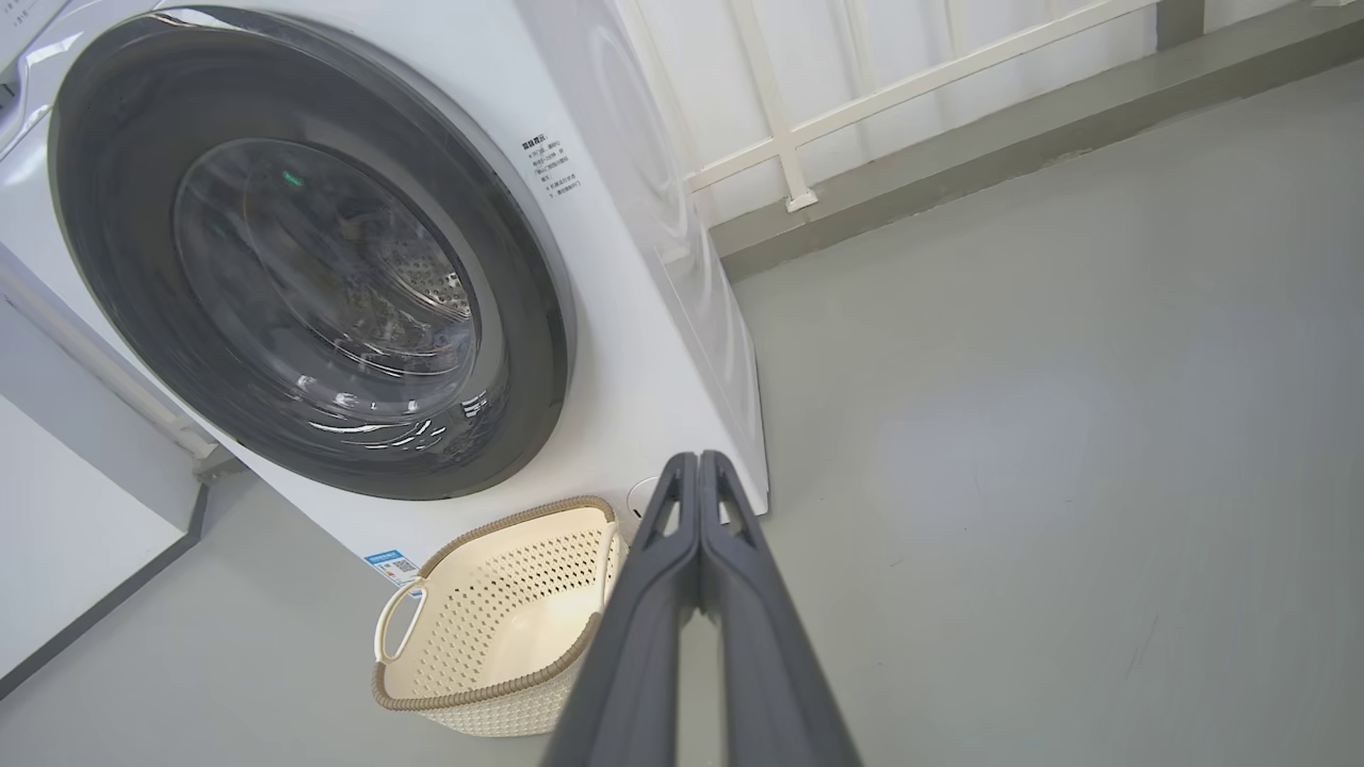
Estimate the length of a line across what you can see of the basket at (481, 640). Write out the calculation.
Actual size ≈ 23.0 cm
Edges: (449, 726), (530, 510)
Apparent size = √((530 − 449)² + (726 − 510)²) = 231 px
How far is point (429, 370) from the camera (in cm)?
55.0
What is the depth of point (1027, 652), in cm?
40.4
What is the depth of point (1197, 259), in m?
0.655
